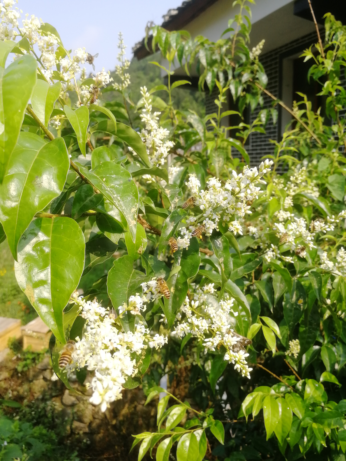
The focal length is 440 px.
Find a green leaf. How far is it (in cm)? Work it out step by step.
Location: (50, 267)
Edges: (54, 217), (55, 335)
Span in pixels = sqrt((55 - 54)^2 + (335 - 217)^2) = 118 px
Physical span ≈ 10.0 cm
Distance = focal length * physical span / span in pixels = 440 * 10.0 / 118 = 37.3 cm
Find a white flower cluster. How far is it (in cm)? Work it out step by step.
Location: (110, 350)
Edges: (105, 409), (107, 308)
Span in pixels = sqrt((107 - 105)^2 + (409 - 308)^2) = 101 px
Physical span ≈ 9.0 cm
Distance = focal length * physical span / span in pixels = 440 * 9.0 / 101 = 39.2 cm
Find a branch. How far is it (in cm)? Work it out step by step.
Location: (288, 110)
Edges: (256, 81), (321, 143)
Span in pixels = sqrt((321 - 256)^2 + (143 - 81)^2) = 90 px
Physical span ≈ 19.0 cm
Distance = focal length * physical span / span in pixels = 440 * 19.0 / 90 = 92.9 cm
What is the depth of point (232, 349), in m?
0.478
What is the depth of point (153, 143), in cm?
57.0
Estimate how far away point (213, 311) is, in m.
0.488
